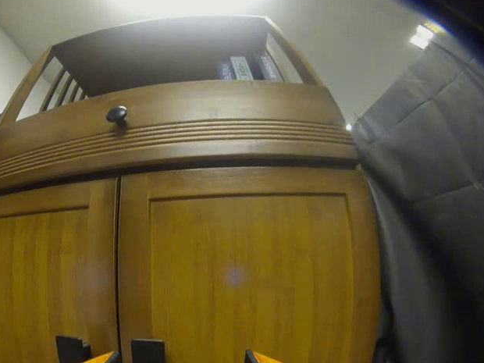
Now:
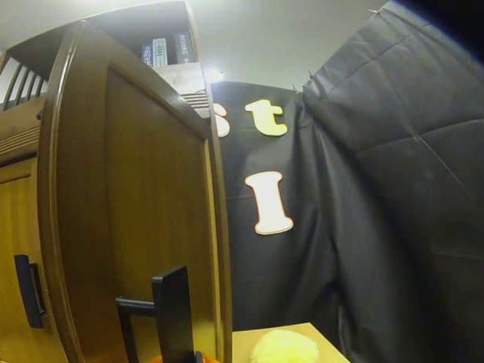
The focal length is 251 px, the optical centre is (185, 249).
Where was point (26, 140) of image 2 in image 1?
[88, 147]
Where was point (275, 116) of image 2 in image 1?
hidden
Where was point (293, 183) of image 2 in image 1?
hidden
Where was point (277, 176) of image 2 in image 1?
hidden
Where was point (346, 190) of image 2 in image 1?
[401, 242]
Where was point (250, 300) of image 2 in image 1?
hidden
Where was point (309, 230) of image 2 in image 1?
hidden
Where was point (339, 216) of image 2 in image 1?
[392, 269]
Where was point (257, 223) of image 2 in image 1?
hidden
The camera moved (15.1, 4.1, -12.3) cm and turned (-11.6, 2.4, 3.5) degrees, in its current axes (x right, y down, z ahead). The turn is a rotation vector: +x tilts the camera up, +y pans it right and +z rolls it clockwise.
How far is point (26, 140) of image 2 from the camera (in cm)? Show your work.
Match in image 1: (88, 147)
Lens distortion: too large to triangulate
Depth ≈ 35.3 cm
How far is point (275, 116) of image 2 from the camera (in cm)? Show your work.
Match in image 1: hidden, so can't triangulate
Depth ≈ 112.3 cm
